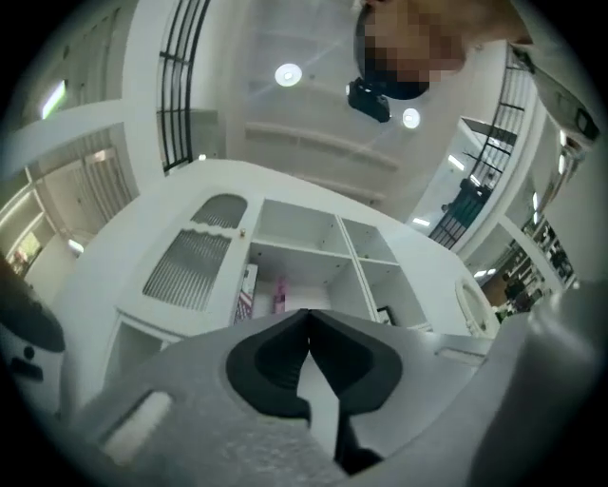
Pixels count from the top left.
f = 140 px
Estimate the camera's range to the surface at 422,241.
1) 1.483 m
2) 0.536 m
3) 0.892 m
4) 0.322 m

1

Estimate the camera's range to the surface at 397,191.
1) 6.216 m
2) 2.123 m
3) 3.038 m
4) 4.345 m

4

Estimate the camera's range to the surface at 364,251.
1) 1.649 m
2) 3.016 m
3) 0.493 m
4) 0.901 m

4

Estimate the camera's range to the surface at 262,292.
1) 0.202 m
2) 0.585 m
3) 0.343 m
4) 0.995 m

2

Estimate the camera's range to the surface at 193,292.
1) 0.403 m
2) 0.274 m

2

Estimate the camera's range to the surface at 428,305.
1) 0.740 m
2) 0.176 m
3) 0.086 m
4) 0.361 m

1

What distance separates the surface at 232,143 from the camera?
1) 4.218 m
2) 5.999 m
3) 8.532 m
4) 2.966 m

4

